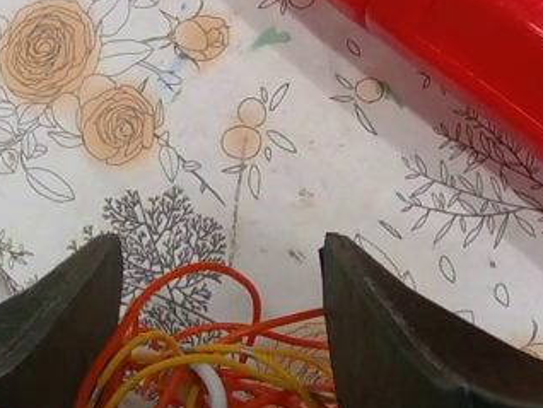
Which is the closer of the two, the spot at (535, 313) or the spot at (198, 64)? Answer in JSON. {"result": "spot at (535, 313)"}
Going by depth from the camera, is the spot at (526, 328) the nearer one relative to the spot at (537, 60)? Answer in JSON. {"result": false}
The spot at (284, 282) is how far from the camera? (Unit: centimeters) Answer in JSON. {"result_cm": 19.9}
Using depth, how far is the spot at (424, 384) from the spot at (526, 328)? (Unit: centimeters) Answer in JSON. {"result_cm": 12.3}
In this picture, how far from the camera is the spot at (246, 127)? (Unit: centimeters) Answer in JSON. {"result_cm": 20.9}
What's the 3D distance the spot at (246, 127) to the spot at (535, 313)? (Unit: centimeters) Answer in JSON. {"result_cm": 9.7}
depth of the spot at (424, 384)
(Unit: centimeters) Answer in JSON. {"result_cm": 7.4}
Distance, the spot at (284, 282) to the spot at (198, 64)? (Unit: centimeters) Answer in JSON. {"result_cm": 7.6}
